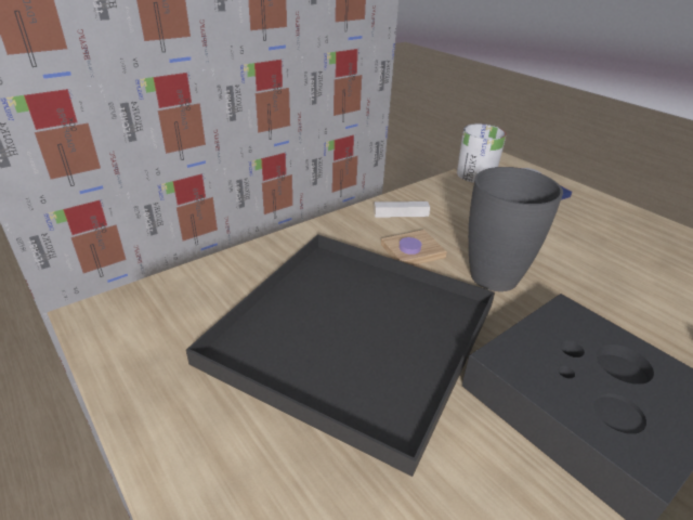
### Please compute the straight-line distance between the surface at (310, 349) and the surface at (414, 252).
18.8 centimeters

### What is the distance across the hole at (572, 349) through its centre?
2.0 centimeters

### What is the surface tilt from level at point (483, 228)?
85 deg

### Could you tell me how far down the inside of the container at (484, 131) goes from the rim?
6.9 centimeters

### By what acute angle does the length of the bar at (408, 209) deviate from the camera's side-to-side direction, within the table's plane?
5 deg

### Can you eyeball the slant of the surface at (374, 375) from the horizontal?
0 deg

